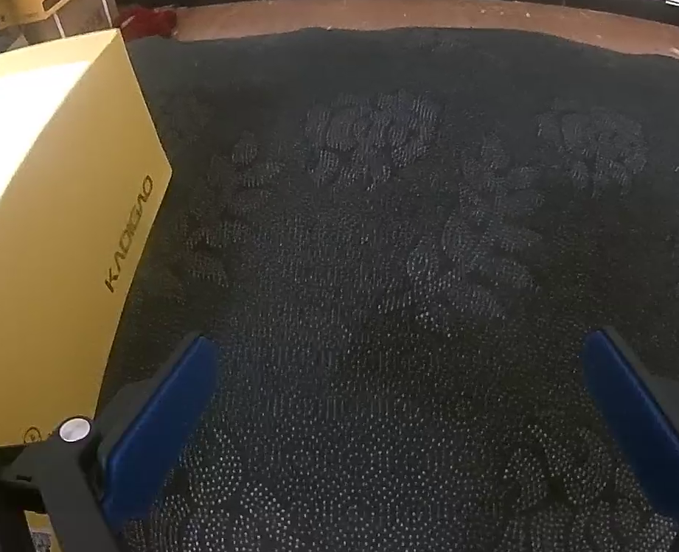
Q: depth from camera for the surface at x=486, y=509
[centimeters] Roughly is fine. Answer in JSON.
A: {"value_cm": 17}
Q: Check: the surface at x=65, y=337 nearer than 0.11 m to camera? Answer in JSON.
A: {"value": false}
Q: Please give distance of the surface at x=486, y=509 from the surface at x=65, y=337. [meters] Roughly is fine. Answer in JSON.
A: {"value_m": 0.20}
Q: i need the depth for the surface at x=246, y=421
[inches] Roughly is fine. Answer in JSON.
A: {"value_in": 8}
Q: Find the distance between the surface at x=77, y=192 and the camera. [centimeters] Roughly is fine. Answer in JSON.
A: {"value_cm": 18}
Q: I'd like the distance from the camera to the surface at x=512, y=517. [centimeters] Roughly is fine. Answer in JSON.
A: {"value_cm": 16}
